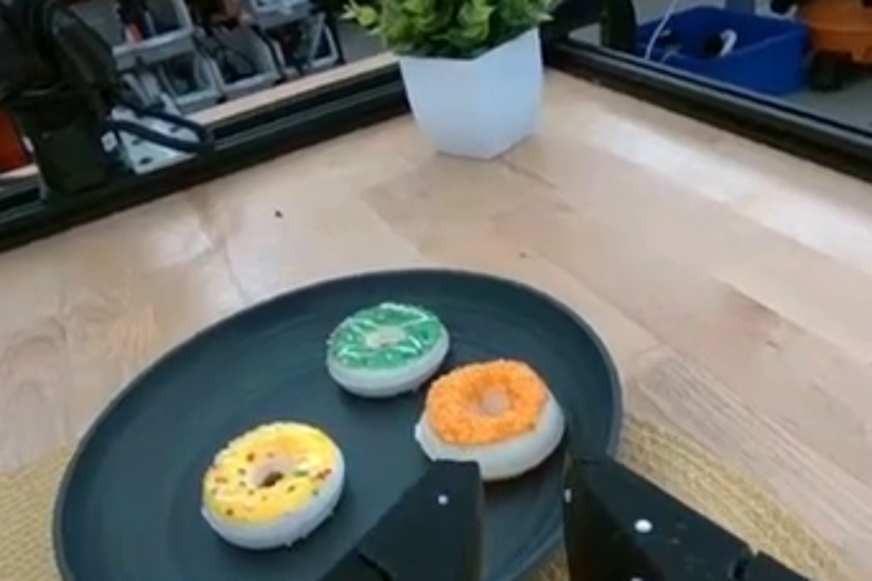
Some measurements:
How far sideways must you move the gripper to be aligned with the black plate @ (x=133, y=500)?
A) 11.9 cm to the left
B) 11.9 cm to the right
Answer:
A) 11.9 cm to the left
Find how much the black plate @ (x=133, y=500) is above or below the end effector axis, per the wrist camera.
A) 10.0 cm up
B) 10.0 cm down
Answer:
B) 10.0 cm down
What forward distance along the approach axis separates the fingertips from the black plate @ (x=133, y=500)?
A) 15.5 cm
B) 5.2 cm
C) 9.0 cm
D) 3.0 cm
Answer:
A) 15.5 cm
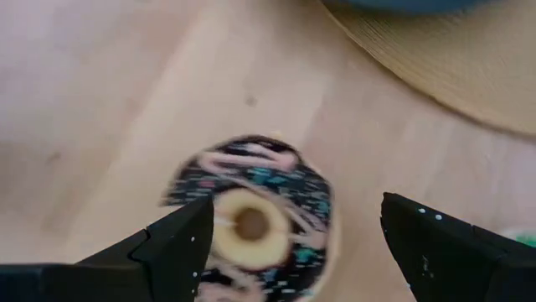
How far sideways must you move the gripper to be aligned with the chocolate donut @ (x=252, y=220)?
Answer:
1.8 cm to the left
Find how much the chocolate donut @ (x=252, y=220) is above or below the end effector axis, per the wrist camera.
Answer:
1.2 cm down
